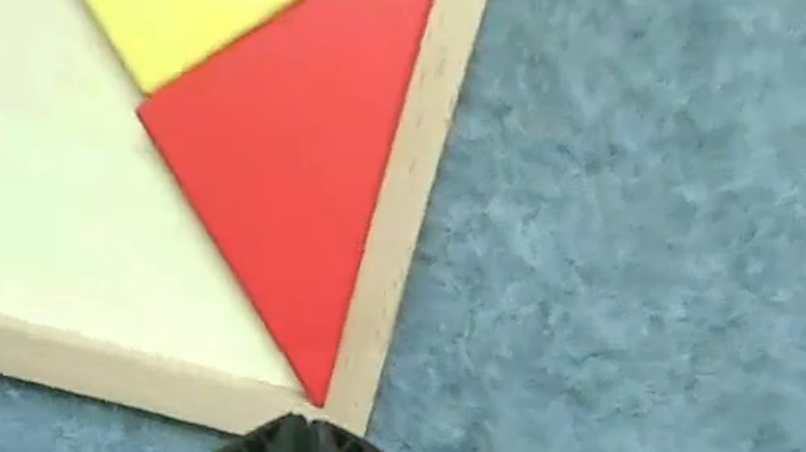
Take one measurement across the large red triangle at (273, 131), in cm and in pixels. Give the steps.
Real size: about 4.7 cm
Edge pixels: (149, 97), (385, 162)
Size in the image = sqrt((385 - 149)^2 + (162 - 97)^2) = 245 px
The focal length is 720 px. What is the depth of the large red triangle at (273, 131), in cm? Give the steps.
Distance from the camera = focal length * real size / size in the image = 720 * 4.7 / 245 = 13.8 cm
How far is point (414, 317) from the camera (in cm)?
15.0
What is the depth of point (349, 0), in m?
0.132
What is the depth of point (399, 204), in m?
0.137
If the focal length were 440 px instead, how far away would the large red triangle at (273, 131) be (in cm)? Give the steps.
Distance from the camera = focal length * real size / size in the image = 440 * 4.7 / 245 = 8.4 cm
